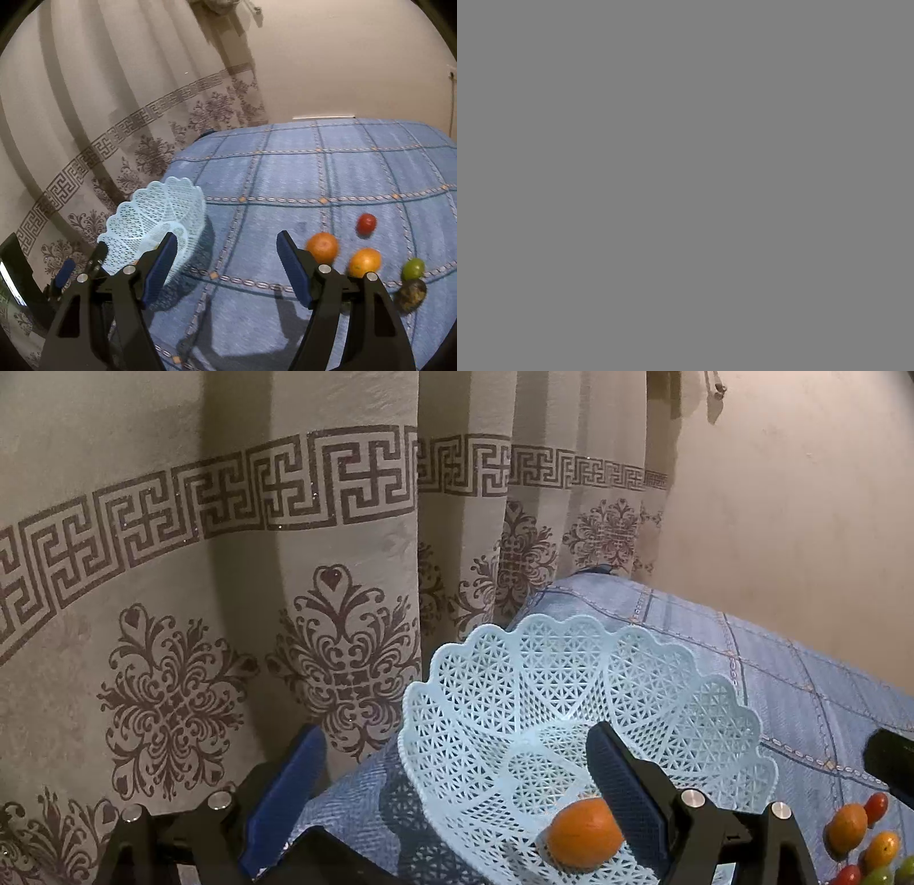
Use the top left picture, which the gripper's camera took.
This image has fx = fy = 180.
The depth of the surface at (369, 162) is 238 mm.
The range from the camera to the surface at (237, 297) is 173 mm.
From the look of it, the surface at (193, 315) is 168 mm from the camera.
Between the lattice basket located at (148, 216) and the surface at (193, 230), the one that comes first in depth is the surface at (193, 230).
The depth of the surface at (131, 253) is 266 mm.
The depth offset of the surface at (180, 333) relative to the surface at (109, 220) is -128 mm.
